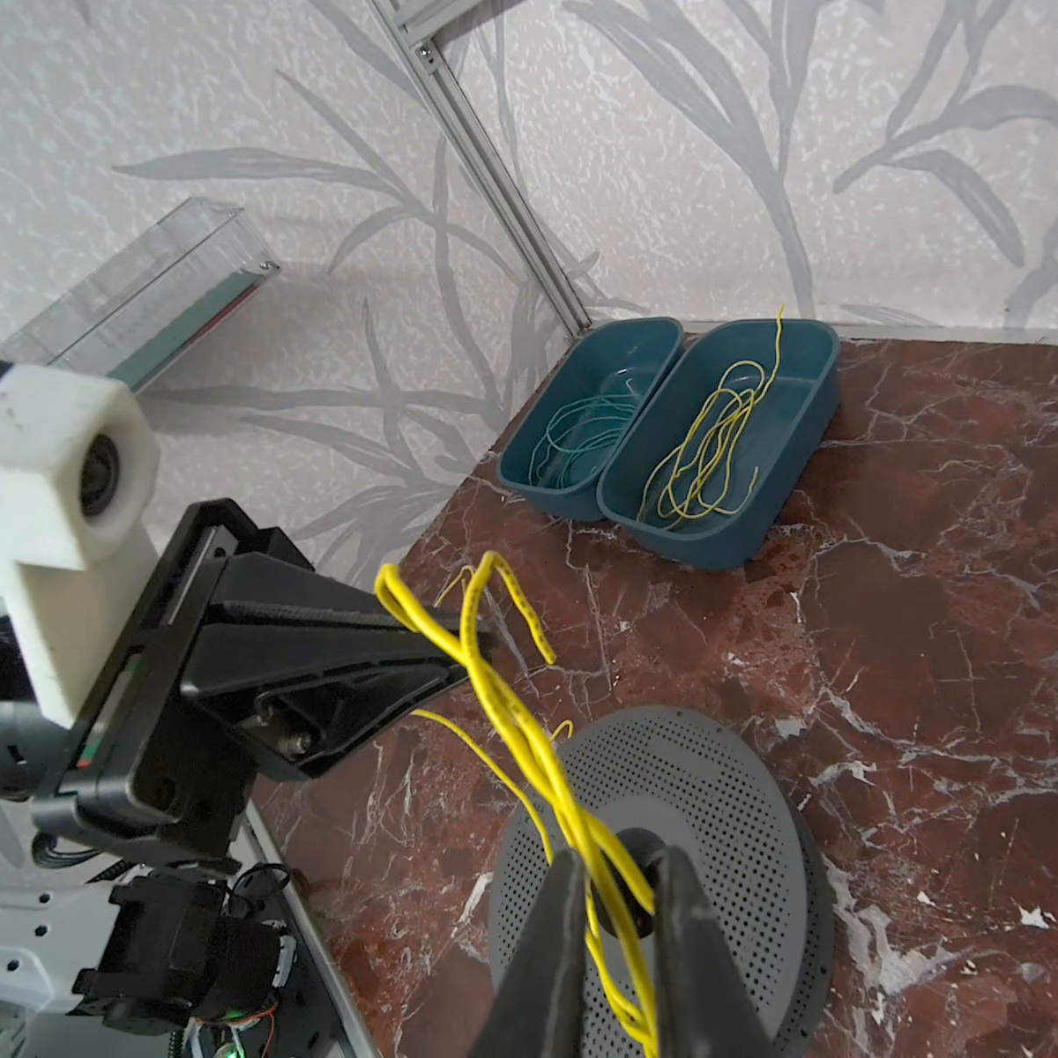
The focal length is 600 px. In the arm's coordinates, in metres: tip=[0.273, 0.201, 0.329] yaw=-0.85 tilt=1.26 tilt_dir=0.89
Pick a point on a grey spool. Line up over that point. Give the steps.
Grey spool: pixel (666, 773)
Where the gripper would land: (898, 1046)
Offset right in the picture ≈ -0.089 m
Offset up in the picture ≈ 0.125 m
Picture right, in the arm's axes = (cos(yaw), sin(yaw)) = (cos(-0.85), sin(-0.85)) = (0.660, -0.751)
Picture up, in the arm's axes = (-sin(yaw), cos(yaw)) = (0.751, 0.660)
Move = offset right × picture right + offset up × picture up = -0.089 × (0.660, -0.751) + 0.125 × (0.751, 0.660) = (0.035, 0.149) m
Target = tip + move = (0.273, 0.201) + (0.035, 0.149) = (0.308, 0.350) m
Length of the move = √(0.035² + 0.149²) = 0.153 m
Lined up before the move (within 0.02 m)? 0.153 ≥ 0.02, so no
